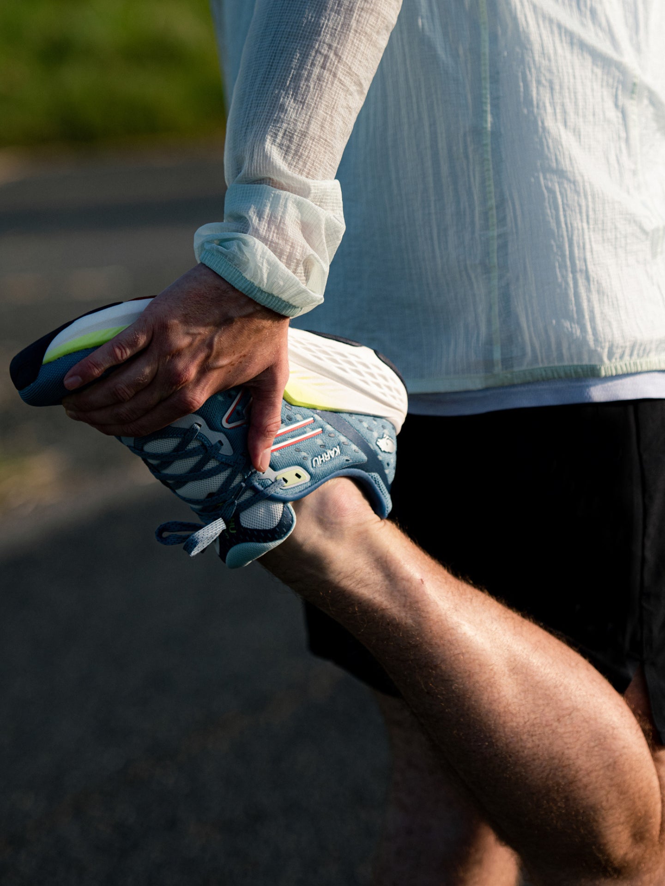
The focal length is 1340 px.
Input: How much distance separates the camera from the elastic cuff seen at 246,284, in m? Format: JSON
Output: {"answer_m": 0.931}
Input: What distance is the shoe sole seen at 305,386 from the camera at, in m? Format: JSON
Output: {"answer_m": 1.063}
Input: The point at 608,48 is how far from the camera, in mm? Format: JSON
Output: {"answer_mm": 1070}
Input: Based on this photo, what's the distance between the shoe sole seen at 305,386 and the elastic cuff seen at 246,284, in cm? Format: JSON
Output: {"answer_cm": 15.2}
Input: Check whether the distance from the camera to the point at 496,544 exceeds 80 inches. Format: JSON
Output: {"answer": false}
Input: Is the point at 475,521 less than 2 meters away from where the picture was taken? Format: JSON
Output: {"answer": true}
